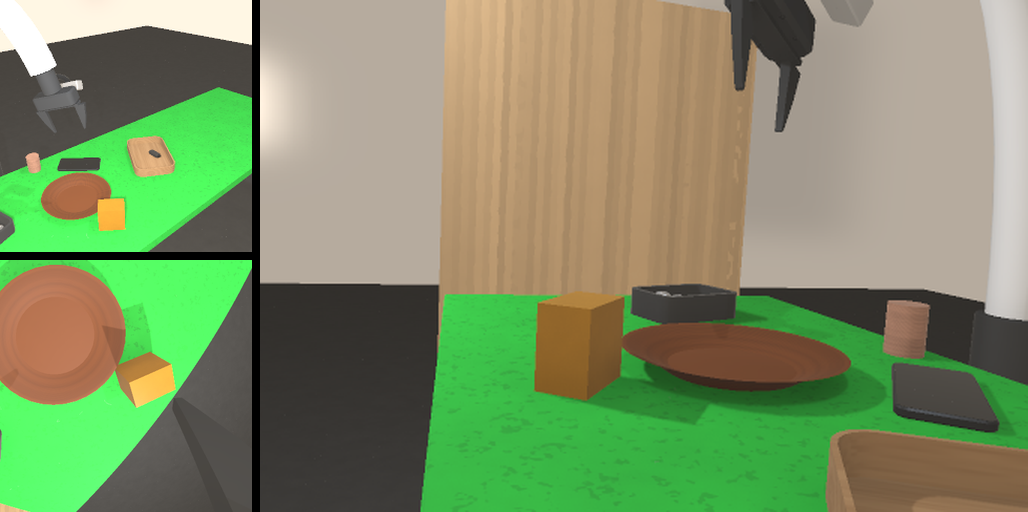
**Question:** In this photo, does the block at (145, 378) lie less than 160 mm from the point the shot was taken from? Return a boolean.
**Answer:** False

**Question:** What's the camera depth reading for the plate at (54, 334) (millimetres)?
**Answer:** 286 mm.

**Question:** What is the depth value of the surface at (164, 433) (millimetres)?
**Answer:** 1360 mm.

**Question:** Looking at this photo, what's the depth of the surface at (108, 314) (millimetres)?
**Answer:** 293 mm.

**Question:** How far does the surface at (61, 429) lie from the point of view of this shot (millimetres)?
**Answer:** 356 mm.

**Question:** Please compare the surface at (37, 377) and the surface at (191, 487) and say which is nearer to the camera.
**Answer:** The surface at (37, 377).

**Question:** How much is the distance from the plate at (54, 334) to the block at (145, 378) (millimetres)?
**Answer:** 141 mm.

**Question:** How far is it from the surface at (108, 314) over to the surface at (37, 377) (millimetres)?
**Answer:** 139 mm.

